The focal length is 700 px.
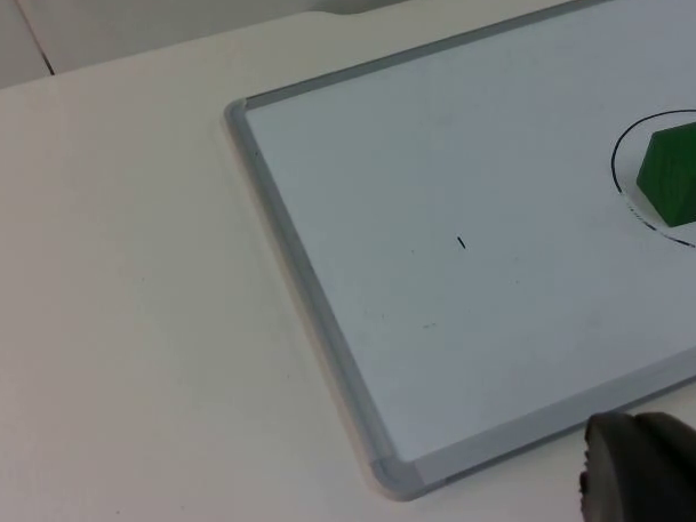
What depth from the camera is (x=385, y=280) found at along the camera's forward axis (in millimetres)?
484

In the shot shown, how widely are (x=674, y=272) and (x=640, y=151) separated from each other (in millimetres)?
122

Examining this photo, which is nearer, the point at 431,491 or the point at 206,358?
the point at 431,491

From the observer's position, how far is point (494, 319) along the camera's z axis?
17.88 inches

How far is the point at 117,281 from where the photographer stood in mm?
508

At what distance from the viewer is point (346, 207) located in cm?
53.4

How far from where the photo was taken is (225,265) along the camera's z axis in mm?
509

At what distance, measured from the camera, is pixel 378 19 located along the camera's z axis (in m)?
0.711

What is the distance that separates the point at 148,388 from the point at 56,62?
0.389 metres

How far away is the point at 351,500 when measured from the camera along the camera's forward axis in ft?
1.270

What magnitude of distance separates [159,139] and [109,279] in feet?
0.511

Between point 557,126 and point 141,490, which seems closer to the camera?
point 141,490

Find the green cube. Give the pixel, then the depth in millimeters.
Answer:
(682, 174), 466 millimeters

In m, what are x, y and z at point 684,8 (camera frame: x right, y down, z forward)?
(0.318, -0.239, 0.669)

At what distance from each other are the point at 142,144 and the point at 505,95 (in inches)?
12.40

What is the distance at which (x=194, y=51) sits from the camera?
699 mm

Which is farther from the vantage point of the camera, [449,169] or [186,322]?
[449,169]

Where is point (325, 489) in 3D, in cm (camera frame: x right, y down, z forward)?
(-1.3, 12.8, 39.2)
